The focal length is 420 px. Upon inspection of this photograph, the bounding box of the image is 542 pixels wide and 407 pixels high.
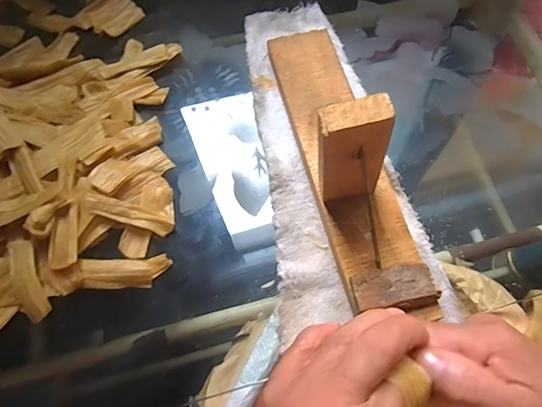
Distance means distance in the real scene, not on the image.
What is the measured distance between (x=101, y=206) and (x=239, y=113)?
143mm

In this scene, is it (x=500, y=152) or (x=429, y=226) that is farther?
(x=500, y=152)

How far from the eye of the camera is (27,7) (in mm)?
451

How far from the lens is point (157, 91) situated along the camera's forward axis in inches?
15.84

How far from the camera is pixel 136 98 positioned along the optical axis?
39.5 centimetres

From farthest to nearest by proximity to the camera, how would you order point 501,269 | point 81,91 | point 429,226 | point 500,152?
1. point 500,152
2. point 501,269
3. point 81,91
4. point 429,226

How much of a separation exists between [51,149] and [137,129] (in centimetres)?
7.1

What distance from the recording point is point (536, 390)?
0.20m

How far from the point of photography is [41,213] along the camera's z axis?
32.8cm

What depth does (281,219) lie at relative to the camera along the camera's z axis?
0.34 meters

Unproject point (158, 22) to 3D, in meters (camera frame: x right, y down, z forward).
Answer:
(-0.115, -0.186, 0.444)

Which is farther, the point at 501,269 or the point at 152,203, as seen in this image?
the point at 501,269

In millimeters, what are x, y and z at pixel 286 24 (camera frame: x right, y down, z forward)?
(16, -178, 424)

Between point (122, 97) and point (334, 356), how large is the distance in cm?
29.8

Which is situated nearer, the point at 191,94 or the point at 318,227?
the point at 318,227

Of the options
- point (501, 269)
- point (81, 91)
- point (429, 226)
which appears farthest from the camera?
point (501, 269)

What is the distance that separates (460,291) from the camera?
32.7cm

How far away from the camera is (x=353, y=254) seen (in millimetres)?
312

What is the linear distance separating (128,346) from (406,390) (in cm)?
29.1

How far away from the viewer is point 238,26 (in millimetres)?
436

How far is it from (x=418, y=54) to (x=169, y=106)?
9.66 inches

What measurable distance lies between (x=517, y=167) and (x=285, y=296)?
0.63 metres

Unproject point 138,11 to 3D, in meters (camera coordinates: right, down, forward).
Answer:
(-0.135, -0.196, 0.444)
